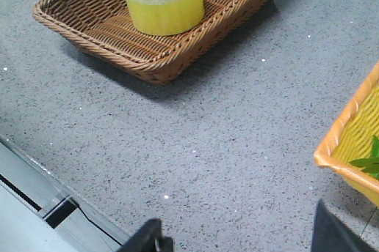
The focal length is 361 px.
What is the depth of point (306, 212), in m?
0.349
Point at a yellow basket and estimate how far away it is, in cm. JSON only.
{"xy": [367, 122], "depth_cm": 35.2}
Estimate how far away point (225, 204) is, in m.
0.360
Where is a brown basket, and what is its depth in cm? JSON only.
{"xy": [147, 49], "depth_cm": 51.1}
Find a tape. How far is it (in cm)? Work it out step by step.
Pixel: (163, 1)
Edge pixels: (127, 5), (203, 5)
Span in the image = 203 − 127 = 76 px
True span ≈ 10.7 cm
Distance from the camera = focal length × true span ÷ span in the image = 361 × 10.7 ÷ 76 = 50.8 cm
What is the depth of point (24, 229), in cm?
126.8
